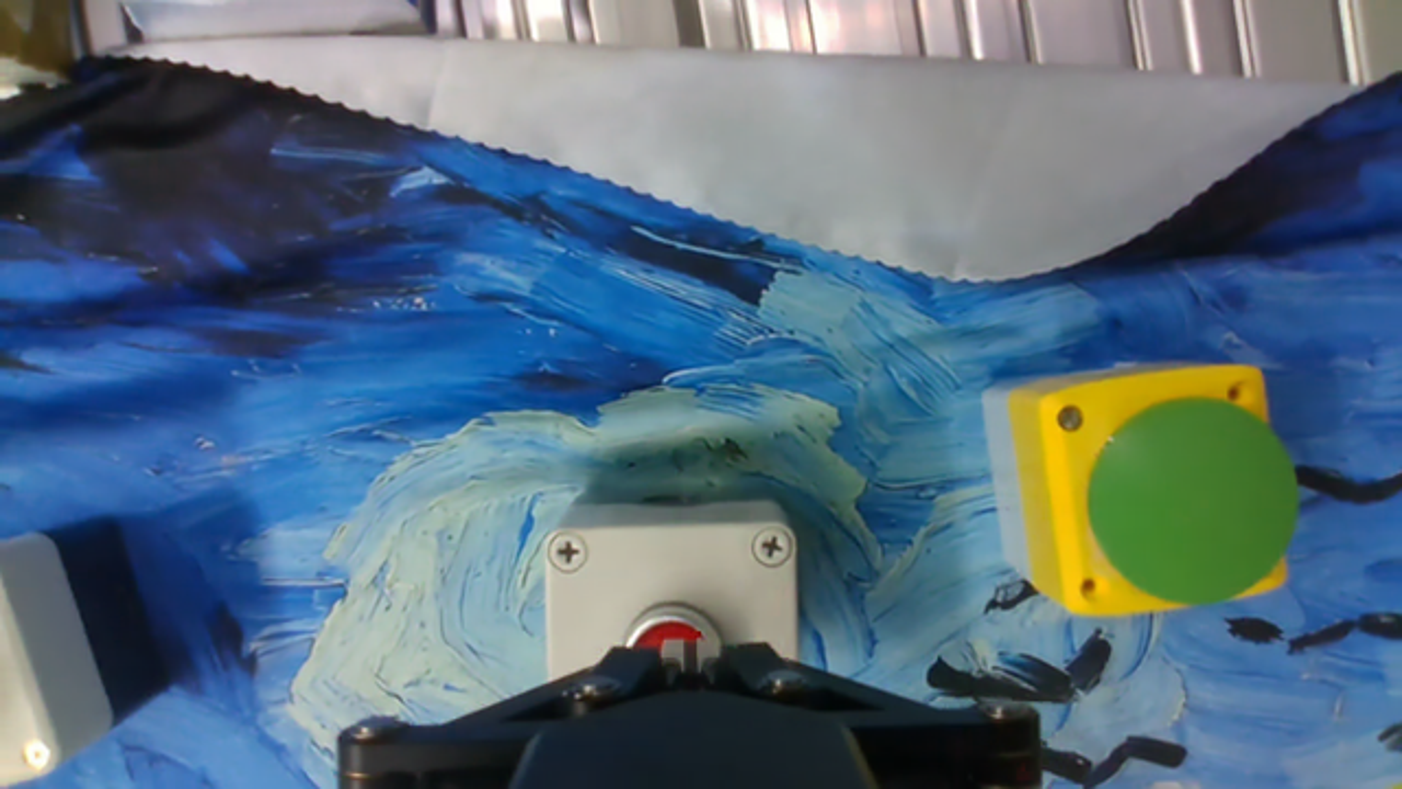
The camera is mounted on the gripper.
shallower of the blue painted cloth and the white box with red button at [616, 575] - The white box with red button
